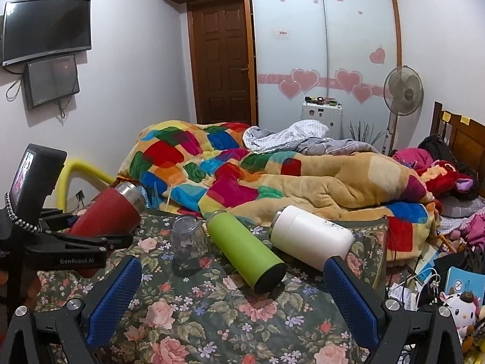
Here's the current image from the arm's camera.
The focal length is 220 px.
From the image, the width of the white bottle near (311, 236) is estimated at 8.0 cm.
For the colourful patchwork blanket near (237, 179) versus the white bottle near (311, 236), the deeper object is the colourful patchwork blanket.
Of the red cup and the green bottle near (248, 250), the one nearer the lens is the red cup.
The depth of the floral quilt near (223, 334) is 27.7 cm.
